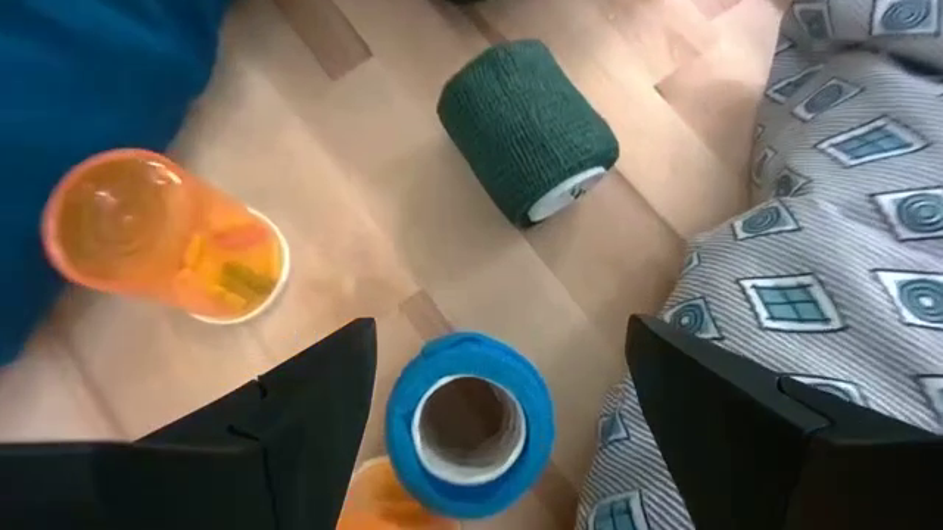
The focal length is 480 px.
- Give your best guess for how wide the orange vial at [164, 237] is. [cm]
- 4.1cm or so.
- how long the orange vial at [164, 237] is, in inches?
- Estimated 2.9in.
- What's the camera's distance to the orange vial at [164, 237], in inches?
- Estimated at 5.3in.
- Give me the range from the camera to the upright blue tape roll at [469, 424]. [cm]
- Around 17.7cm.
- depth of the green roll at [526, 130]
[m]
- That's 0.156m.
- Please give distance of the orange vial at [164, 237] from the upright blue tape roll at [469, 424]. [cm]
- Roughly 11.7cm.
